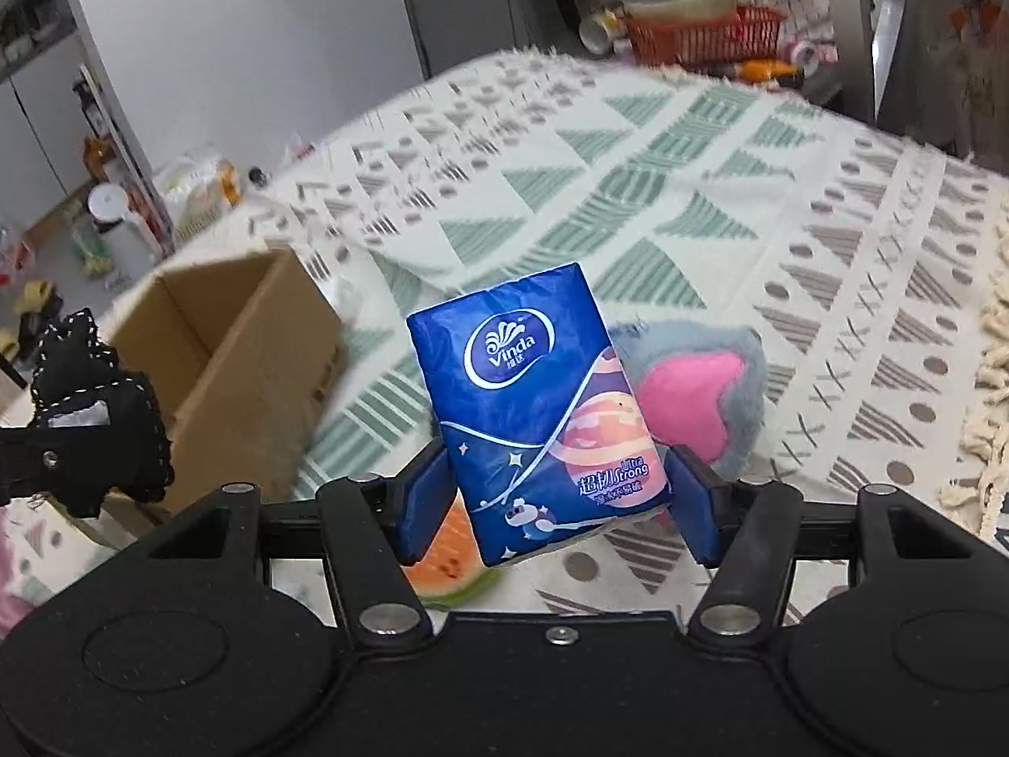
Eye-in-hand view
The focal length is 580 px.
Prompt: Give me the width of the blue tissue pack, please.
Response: 4.4cm

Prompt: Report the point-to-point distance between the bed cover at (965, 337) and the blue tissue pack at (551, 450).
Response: 34.2cm

